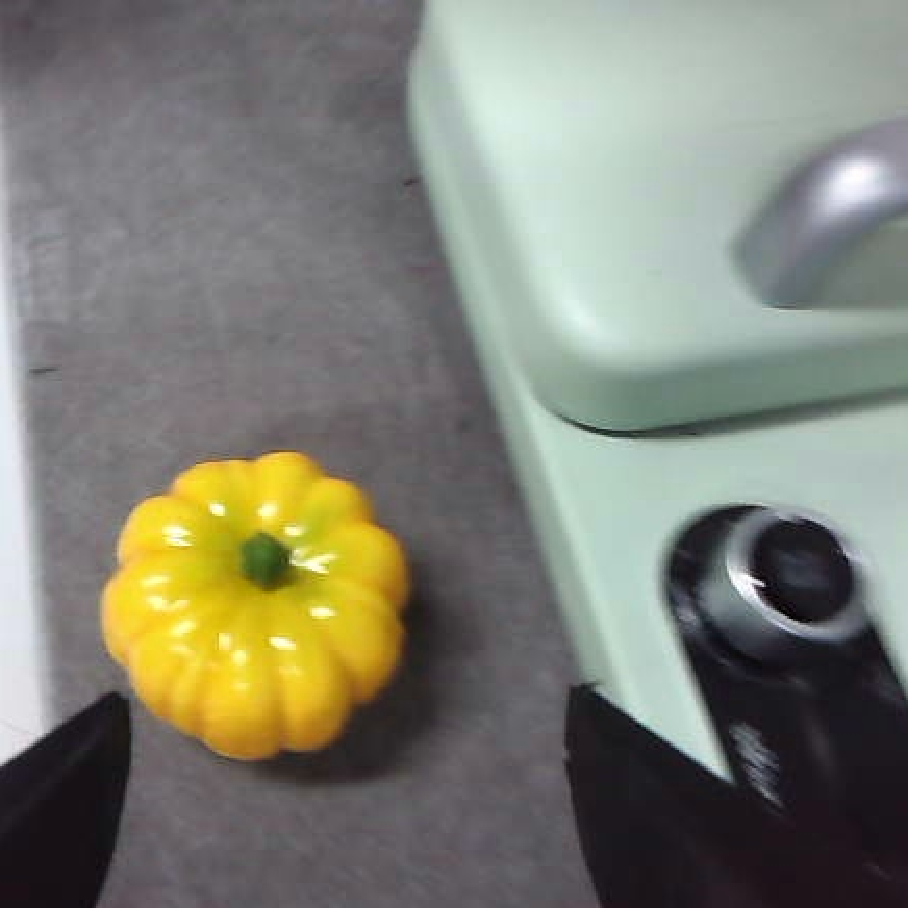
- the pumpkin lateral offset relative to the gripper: 22 mm left
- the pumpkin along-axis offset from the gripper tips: 105 mm
